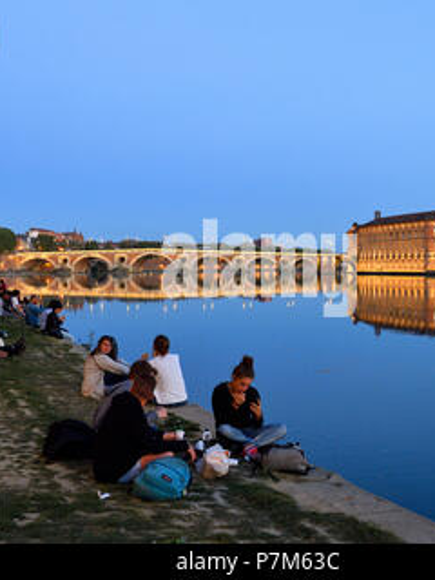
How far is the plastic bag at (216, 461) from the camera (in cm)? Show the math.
Edges: (216, 444), (216, 477)
True span ~ 32.2 cm
Span in pixels = 477 - 444 = 33 px
Focal length ~ 650 px
Depth = focal length * true span / span in pixels = 650 * 32.2 / 33 = 634.2 cm
